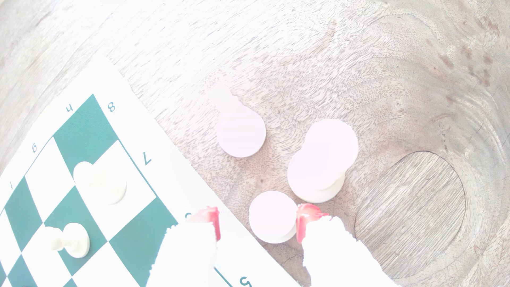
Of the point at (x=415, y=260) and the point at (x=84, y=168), the point at (x=415, y=260) is lower.
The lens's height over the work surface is 14 centimetres.
